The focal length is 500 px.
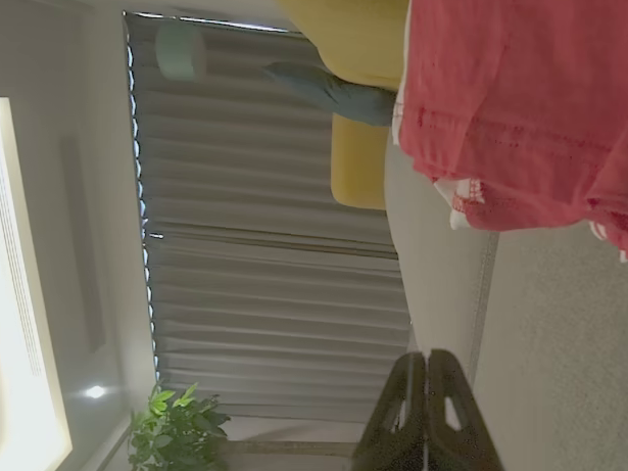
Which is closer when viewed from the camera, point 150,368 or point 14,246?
point 14,246

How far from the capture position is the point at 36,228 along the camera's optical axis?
3.413m

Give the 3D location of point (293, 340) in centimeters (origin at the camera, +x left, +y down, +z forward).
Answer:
(17.5, 87.3, 423.9)

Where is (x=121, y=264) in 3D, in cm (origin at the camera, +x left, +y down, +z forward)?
(143.5, 24.2, 421.0)

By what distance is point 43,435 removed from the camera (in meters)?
3.299

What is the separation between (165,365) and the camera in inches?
173.77

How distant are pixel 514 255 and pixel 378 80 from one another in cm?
146.6

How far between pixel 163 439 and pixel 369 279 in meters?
1.860

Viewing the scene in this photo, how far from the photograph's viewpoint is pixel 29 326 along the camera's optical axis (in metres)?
3.205

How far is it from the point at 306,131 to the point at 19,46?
1666 mm

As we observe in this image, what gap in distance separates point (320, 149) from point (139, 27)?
1.377m

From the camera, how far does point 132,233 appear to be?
4.153m

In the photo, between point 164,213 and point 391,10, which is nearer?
point 391,10

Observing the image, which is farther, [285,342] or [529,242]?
[285,342]

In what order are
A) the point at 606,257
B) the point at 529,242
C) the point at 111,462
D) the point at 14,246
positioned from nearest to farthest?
the point at 606,257, the point at 529,242, the point at 14,246, the point at 111,462

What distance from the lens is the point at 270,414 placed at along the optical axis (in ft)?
14.540

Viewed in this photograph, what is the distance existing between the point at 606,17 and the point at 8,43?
360.3 cm

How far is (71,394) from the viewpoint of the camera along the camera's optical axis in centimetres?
370.7

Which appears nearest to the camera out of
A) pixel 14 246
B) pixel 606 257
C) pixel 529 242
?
pixel 606 257

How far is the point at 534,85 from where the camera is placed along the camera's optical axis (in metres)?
0.153

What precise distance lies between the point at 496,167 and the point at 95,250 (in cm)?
421.5

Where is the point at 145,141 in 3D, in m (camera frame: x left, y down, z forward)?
(1.152, -0.633, 4.030)

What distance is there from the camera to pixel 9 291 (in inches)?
120.47
